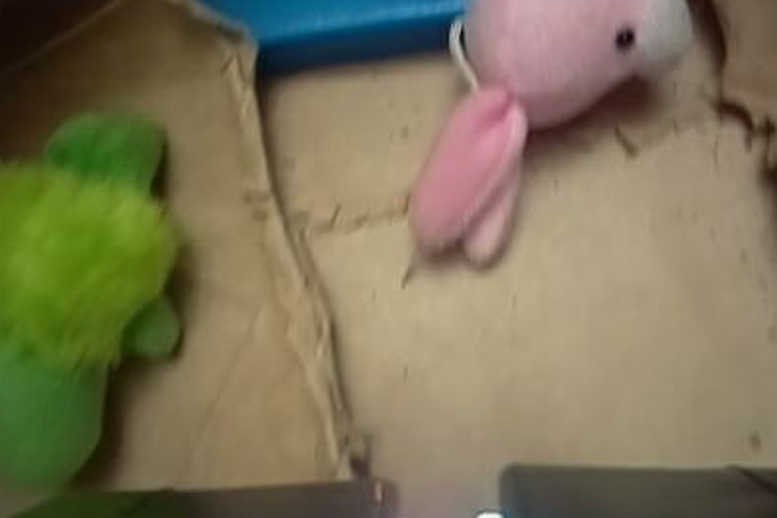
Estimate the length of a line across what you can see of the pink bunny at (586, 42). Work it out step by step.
True size ≈ 3.8 cm
Edge pixels: (465, 14), (674, 63)
Size in pixels = √((674 − 465)² + (63 − 14)²) = 215 px
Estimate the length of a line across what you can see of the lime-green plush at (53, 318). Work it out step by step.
True size ≈ 7.2 cm
Edge pixels: (23, 485), (90, 116)
Size in pixels = √((90 − 23)² + (485 − 116)²) = 375 px
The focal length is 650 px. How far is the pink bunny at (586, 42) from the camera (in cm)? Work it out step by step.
Depth = focal length × true size / size in pixels = 650 × 3.8 / 215 = 11.5 cm
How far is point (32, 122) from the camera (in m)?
0.141
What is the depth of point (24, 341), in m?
0.108
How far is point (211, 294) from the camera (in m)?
0.135
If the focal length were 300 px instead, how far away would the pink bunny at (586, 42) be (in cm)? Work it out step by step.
Depth = focal length × true size / size in pixels = 300 × 3.8 / 215 = 5.3 cm
